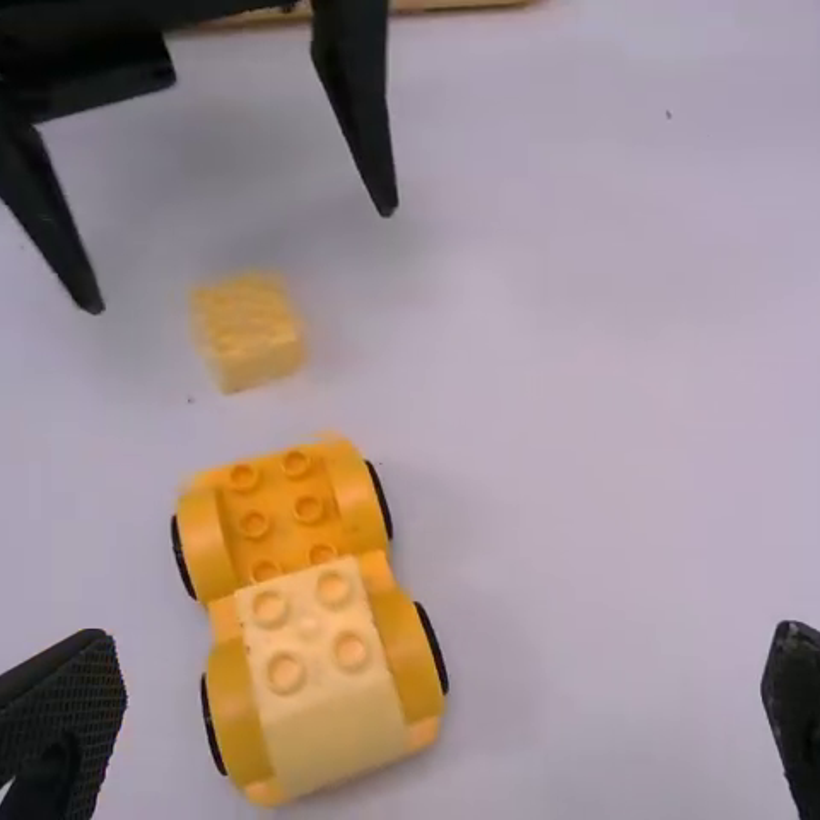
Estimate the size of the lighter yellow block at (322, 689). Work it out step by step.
True size ≈ 5.1 cm
Endpoints: (288, 576), (348, 775)
Size in pixels = √((348 − 288)² + (775 − 576)²) = 208 px
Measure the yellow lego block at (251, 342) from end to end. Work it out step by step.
True size ≈ 4.0 cm
Endpoints: (229, 279), (265, 382)
Size in pixels = √((265 − 229)² + (382 − 279)²) = 109 px
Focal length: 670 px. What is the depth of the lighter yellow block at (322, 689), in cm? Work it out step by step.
Depth = focal length × true size ÷ size in pixels = 670 × 5.1 ÷ 208 = 16.4 cm
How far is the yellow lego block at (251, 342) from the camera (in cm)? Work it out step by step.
Depth = focal length × true size ÷ size in pixels = 670 × 4.0 ÷ 109 = 24.6 cm
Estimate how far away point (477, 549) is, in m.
0.217
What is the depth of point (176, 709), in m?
0.186
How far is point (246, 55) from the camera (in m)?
0.364
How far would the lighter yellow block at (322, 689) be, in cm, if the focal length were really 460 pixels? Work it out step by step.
Depth = focal length × true size ÷ size in pixels = 460 × 5.1 ÷ 208 = 11.3 cm
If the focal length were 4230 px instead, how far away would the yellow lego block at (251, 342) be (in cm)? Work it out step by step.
Depth = focal length × true size ÷ size in pixels = 4230 × 4.0 ÷ 109 = 155.2 cm
